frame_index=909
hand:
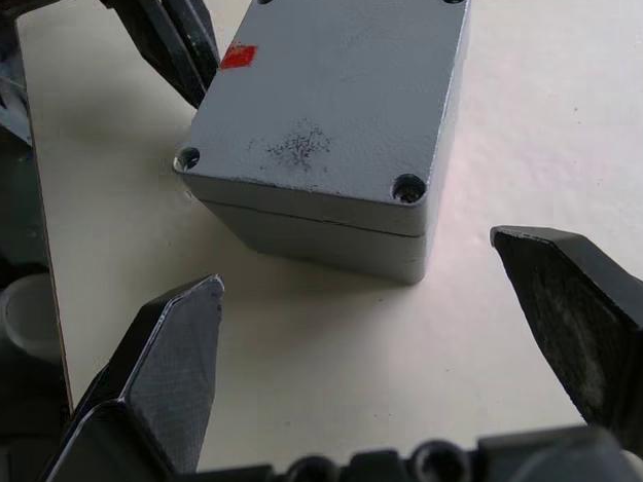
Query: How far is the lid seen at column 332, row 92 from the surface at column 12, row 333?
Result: Looks like 31.8 centimeters.
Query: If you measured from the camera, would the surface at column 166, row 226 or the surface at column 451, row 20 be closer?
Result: The surface at column 451, row 20 is closest.
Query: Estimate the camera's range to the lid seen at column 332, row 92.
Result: Maybe 11.6 centimeters.
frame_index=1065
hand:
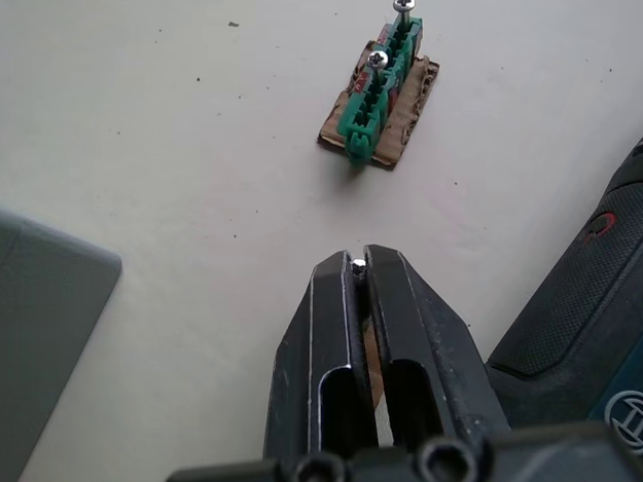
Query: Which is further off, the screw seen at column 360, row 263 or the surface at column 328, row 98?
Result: Looks like the surface at column 328, row 98.
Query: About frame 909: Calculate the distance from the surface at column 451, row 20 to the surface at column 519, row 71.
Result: I'd say 8.8 centimeters.
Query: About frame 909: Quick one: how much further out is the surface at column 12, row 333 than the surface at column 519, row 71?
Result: My estimate is 11.3 centimeters.
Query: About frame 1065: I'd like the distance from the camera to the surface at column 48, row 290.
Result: It's about 10.1 centimeters away.
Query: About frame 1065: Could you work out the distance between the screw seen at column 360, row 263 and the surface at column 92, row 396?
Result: About 9.1 centimeters apart.
